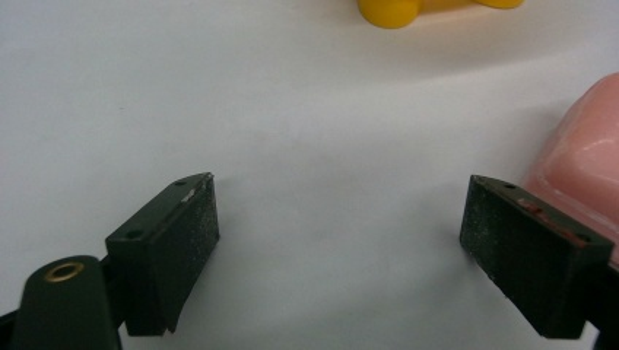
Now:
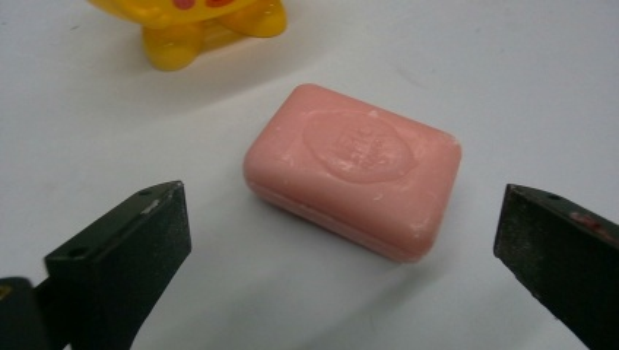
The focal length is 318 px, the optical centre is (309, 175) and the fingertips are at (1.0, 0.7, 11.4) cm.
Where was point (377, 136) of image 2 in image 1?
out of view
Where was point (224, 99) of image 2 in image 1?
[456, 74]
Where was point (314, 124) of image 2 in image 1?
out of view
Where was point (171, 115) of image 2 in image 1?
[394, 81]
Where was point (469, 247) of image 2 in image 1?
out of view
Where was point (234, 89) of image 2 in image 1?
[467, 64]
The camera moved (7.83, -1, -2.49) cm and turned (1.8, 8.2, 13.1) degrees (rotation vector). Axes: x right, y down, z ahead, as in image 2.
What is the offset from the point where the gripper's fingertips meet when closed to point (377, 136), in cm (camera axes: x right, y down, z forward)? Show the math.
Same point in image 1: out of view, so can't triangulate
Depth by eye ≈ 12.3 cm
Right of the camera = (x - centre x) × depth / focal length = (377 - 309) × 12.3 / 318 = 2.6 cm
Down from the camera = (y - centre y) × depth / focal length = (136 - 175) × 12.3 / 318 = -1.5 cm
From the fingertips = (right, down, depth) - fingertips = (2.6, -1.5, 12.3) - (1.0, 0.7, 11.4) = (1.6, -2.2, 0.9) cm
Would closing now pinch that exact spot? no
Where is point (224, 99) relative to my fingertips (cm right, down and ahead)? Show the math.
Same point in image 1: (456, 74)
Lens distortion: small
Without the rotation = (456, 74) rotated by (-1.8, -8.2, -13.1) degrees = (380, 66)
Disparity in x = 380 - 224 = 156 px
Pixels from centre = 380 - 309 = 71 px
Depth = (focal length × move right - pixels from centre × move ahead) / disparity = (318 × 7.83 - 71 × (-2.49)) / 156 = (2489.94 - (-176.79)) / 156 = 2666.73 / 156 = 17.1 cm
Right of the camera = (x - centre x) × depth / focal length = (224 - 309) × 17.1 / 318 = -4.6 cm
Down from the camera = (y - centre y) × depth / focal length = (99 - 175) × 17.1 / 318 = -4.1 cm
From the fingertips = (right, down, depth) - fingertips = (-4.6, -4.1, 17.1) - (1.0, 0.7, 11.4) = (-5.6, -4.8, 5.7) cm
Would closing now pinch that exact spot? no
